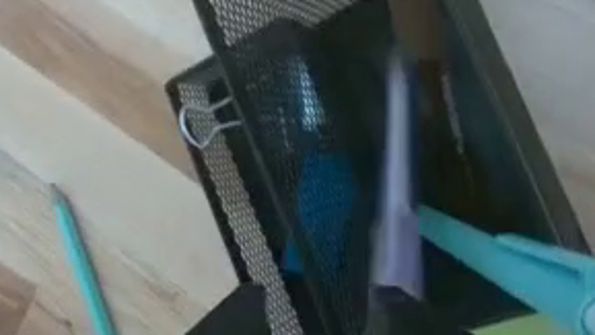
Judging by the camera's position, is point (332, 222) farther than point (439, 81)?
Yes

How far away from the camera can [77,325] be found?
12.12 inches

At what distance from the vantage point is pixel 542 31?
0.229 meters

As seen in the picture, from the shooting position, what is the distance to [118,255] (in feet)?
0.974

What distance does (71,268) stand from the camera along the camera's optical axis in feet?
1.008

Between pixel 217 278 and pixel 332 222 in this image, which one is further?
pixel 217 278

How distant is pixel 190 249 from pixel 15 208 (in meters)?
0.099

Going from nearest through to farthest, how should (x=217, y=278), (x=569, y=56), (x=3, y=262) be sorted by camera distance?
(x=569, y=56), (x=217, y=278), (x=3, y=262)

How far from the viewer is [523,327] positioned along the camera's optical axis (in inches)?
8.92

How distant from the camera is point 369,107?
0.229 meters

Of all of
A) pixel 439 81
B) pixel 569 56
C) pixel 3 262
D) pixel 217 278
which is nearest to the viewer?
pixel 439 81

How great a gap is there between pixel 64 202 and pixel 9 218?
0.037 metres

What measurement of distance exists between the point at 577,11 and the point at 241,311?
17.9cm

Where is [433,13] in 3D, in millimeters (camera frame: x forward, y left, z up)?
(164, -32, 37)

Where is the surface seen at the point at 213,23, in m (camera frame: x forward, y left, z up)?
(0.167, 0.021, 0.036)

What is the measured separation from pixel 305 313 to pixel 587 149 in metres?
0.113

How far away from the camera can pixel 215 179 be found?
0.243m

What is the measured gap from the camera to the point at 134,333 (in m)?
0.296

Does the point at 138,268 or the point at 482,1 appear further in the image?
the point at 138,268

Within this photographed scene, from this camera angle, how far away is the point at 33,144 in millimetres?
311

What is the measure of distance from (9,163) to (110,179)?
6.1cm

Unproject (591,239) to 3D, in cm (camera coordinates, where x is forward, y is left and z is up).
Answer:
(22.7, -9.7, -2.4)

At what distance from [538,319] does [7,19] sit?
26.4 cm
